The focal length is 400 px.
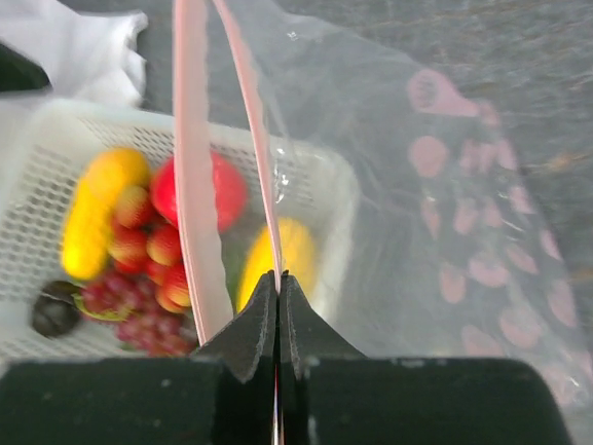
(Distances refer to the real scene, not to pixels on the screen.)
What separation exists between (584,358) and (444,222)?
152mm

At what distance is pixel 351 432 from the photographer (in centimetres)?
3.0

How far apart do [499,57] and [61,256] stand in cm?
50.5

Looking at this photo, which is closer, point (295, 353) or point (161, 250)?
point (295, 353)

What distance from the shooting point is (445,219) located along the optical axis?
0.374m

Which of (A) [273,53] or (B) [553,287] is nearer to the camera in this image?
(B) [553,287]

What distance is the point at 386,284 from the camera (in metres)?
0.375

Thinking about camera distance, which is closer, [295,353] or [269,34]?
[295,353]

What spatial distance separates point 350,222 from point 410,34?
249 mm

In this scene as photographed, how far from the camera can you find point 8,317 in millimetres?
401

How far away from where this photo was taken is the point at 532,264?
0.348 metres

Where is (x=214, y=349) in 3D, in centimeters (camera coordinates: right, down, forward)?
(-1.7, 2.6, 8.0)

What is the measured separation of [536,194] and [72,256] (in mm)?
455

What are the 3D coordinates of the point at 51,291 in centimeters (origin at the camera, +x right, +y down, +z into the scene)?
(-24.9, 7.0, 39.7)

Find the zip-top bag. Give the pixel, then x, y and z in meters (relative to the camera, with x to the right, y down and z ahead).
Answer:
(451, 185), at (0.145, -0.034, 0.379)

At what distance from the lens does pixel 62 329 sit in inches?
15.73

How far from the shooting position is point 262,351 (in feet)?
0.259

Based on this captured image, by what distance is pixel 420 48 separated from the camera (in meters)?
0.415
